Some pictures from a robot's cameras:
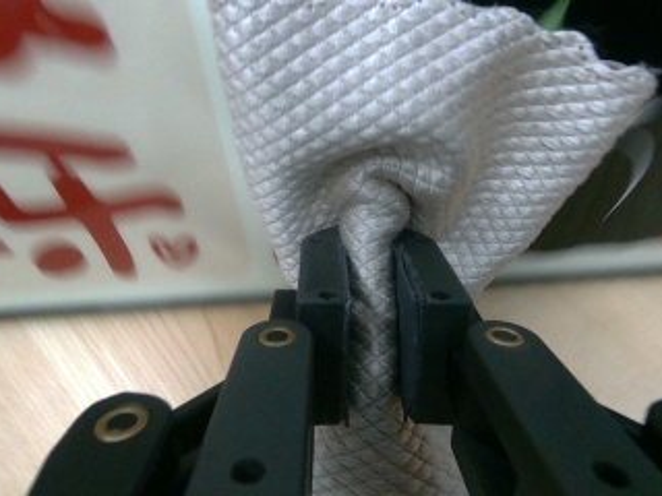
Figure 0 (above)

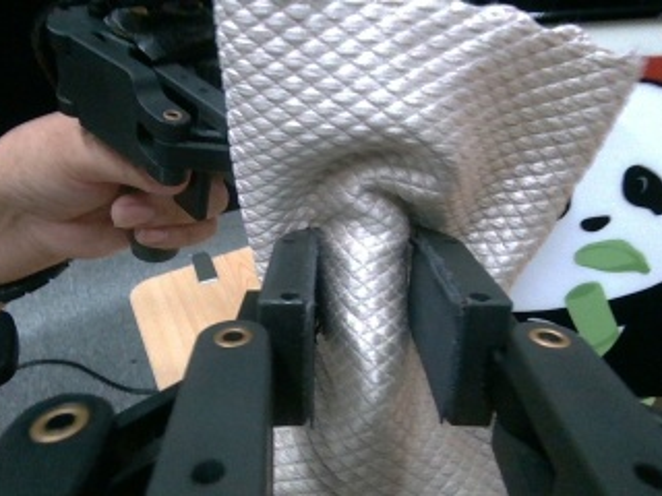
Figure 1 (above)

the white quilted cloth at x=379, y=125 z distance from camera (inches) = 3.3
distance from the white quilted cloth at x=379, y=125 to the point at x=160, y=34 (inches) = 4.3
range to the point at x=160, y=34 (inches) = 6.0
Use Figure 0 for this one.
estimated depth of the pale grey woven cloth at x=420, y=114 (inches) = 3.1
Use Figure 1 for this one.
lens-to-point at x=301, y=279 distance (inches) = 3.2
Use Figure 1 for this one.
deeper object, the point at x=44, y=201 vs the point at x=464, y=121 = point at x=44, y=201
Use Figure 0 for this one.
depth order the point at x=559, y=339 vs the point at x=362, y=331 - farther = point at x=559, y=339
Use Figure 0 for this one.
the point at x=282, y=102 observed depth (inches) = 3.0
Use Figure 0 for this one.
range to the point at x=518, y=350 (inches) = 2.6
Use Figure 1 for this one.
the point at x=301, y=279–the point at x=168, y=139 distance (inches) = 2.9
